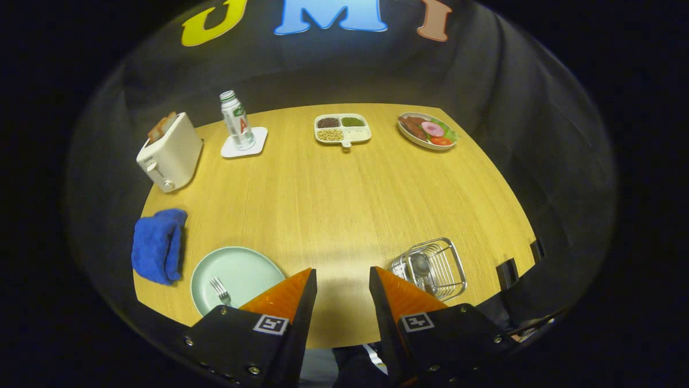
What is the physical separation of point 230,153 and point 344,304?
0.500 metres

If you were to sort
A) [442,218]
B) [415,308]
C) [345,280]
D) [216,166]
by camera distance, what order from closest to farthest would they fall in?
[415,308], [345,280], [442,218], [216,166]

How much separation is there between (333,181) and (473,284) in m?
0.389

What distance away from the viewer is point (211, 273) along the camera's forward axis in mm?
247

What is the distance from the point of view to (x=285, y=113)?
0.620 m

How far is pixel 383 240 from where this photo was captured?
0.325 m

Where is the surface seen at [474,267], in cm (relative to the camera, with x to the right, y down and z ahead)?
(25.8, 16.6, 27.8)

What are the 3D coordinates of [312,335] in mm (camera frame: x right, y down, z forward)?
(-49, 251, 207)

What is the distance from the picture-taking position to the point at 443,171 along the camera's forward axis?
0.449 m

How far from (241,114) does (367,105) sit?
1.621 feet

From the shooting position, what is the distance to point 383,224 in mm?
347

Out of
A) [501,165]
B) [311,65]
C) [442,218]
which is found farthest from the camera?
[501,165]

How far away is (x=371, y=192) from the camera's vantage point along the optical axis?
0.398m

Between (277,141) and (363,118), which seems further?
(363,118)

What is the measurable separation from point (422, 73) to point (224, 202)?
831 mm

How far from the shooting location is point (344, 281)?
0.901 ft

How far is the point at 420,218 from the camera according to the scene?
1.168ft

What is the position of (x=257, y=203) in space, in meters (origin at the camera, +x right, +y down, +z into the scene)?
(-0.182, 0.023, 0.365)

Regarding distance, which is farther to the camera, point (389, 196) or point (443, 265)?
point (389, 196)

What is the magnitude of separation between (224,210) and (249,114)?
1.598 ft

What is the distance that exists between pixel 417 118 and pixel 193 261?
79.1 cm

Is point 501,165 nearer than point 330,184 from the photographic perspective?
No

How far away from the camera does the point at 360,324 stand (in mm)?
223
